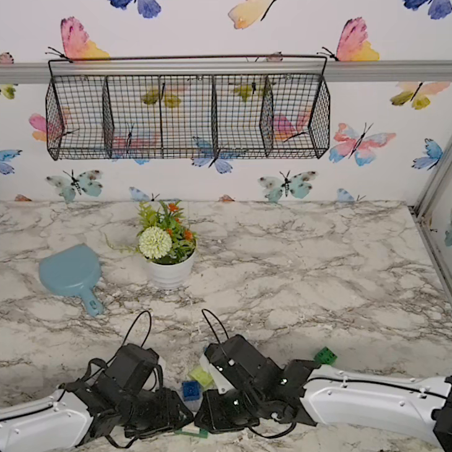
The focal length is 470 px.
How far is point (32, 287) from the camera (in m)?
1.08
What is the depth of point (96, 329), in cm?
101.1
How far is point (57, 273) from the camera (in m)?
1.11
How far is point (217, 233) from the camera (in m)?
1.19
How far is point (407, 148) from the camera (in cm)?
112.4
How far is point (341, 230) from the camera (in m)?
1.20
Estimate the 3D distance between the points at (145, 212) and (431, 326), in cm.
66.8
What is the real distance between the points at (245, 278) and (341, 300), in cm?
22.1
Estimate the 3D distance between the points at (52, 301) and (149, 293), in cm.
22.1
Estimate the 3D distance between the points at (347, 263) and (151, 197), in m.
0.53
